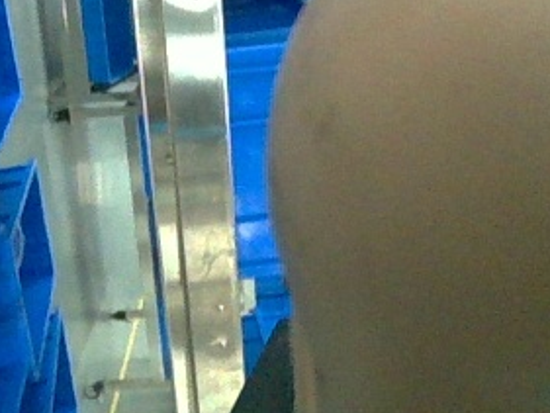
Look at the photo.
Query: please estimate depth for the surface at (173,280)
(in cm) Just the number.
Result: 102.7
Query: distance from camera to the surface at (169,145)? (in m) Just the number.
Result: 0.944
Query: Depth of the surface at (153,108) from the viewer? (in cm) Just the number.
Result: 92.4
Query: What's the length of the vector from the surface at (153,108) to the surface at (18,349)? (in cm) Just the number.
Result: 87.2
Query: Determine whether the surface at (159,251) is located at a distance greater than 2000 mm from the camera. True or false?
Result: False
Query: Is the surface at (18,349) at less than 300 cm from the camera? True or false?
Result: True
